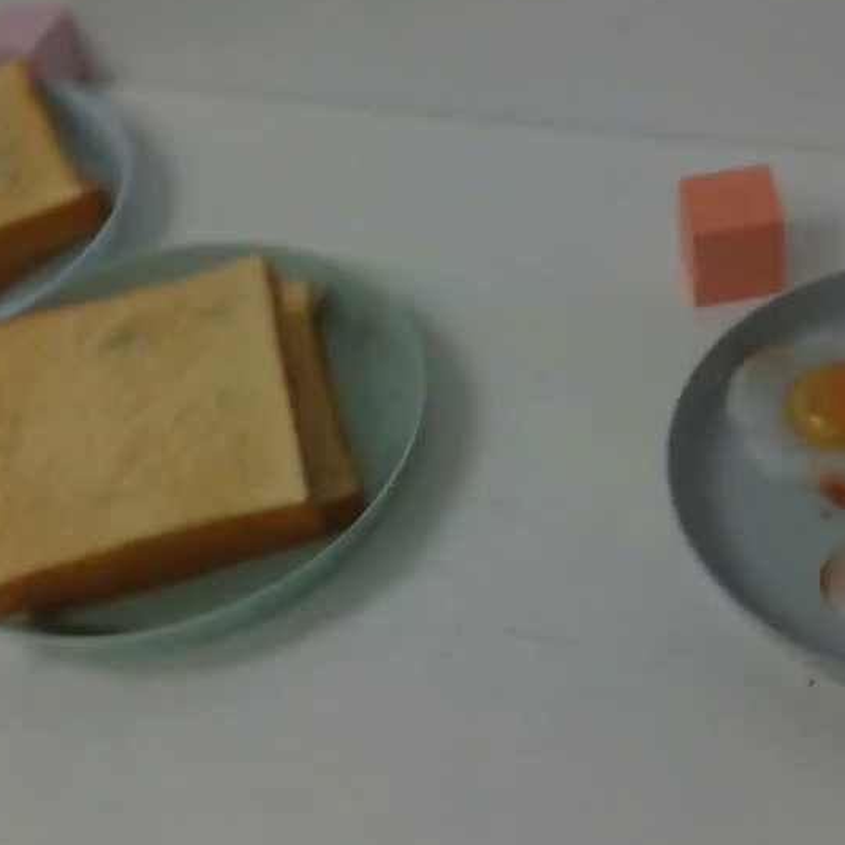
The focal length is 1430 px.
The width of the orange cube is 1.5 in.
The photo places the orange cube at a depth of 20.7 in.
